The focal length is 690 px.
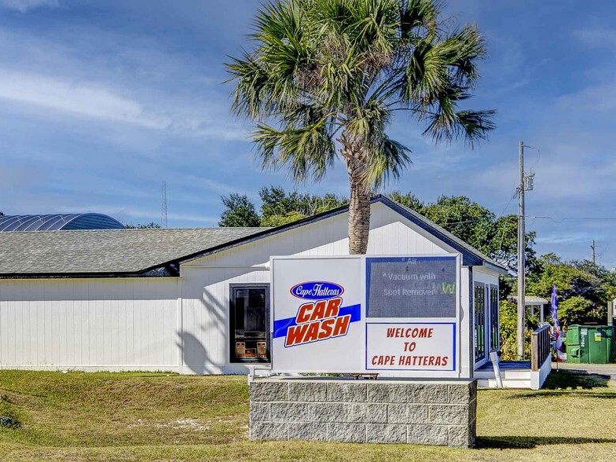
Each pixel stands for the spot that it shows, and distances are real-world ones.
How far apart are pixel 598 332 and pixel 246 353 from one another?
573 inches

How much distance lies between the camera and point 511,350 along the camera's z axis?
24.3m

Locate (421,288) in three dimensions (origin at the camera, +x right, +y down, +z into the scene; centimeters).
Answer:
(150, 76, 910)

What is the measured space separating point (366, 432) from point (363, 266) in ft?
6.98

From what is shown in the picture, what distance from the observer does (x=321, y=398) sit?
8.84 meters

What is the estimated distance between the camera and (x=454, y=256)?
29.6 feet

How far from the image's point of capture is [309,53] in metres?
13.6

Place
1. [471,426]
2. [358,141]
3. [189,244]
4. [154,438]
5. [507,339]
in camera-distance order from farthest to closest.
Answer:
1. [507,339]
2. [189,244]
3. [358,141]
4. [154,438]
5. [471,426]

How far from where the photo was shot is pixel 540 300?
30.8m

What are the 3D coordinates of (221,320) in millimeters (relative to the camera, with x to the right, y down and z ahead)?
(-2222, 2283, 17681)

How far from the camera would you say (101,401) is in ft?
49.0

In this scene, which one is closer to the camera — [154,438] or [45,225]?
[154,438]

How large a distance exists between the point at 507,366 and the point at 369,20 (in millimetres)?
9359

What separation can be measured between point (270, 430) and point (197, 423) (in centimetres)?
434

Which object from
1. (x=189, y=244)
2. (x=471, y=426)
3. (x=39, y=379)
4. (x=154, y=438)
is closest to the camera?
(x=471, y=426)

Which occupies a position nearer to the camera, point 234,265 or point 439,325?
point 439,325

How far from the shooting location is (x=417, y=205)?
45190 millimetres

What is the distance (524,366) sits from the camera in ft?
56.7

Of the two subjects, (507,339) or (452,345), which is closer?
(452,345)

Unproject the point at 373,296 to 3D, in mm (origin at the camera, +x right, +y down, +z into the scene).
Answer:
(871, 871, 9161)

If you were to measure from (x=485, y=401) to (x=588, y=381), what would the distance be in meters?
4.95

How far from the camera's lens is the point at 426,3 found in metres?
13.7

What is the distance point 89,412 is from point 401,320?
8.04 m
